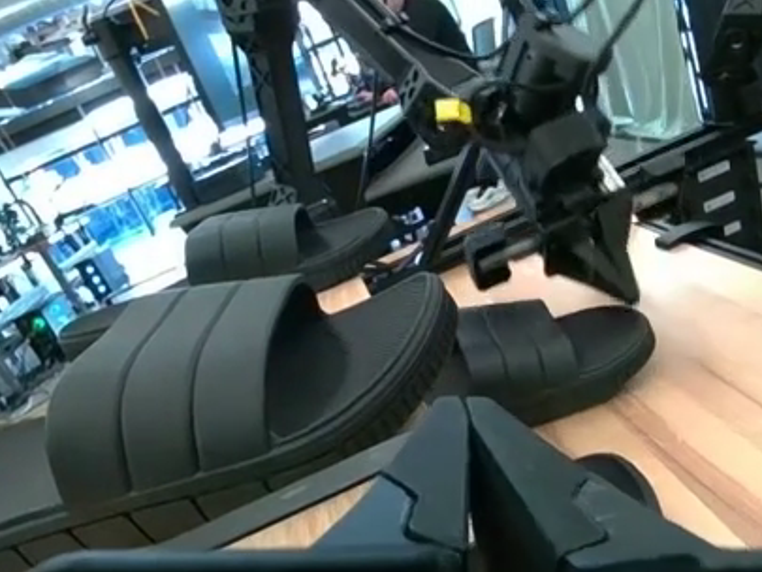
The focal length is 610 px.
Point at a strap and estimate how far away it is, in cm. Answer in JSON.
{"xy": [241, 247], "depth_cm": 38.2}
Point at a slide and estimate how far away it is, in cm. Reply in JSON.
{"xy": [234, 386], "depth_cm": 19.4}
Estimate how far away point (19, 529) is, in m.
0.208
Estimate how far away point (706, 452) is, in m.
0.339
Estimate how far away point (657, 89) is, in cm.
361.6
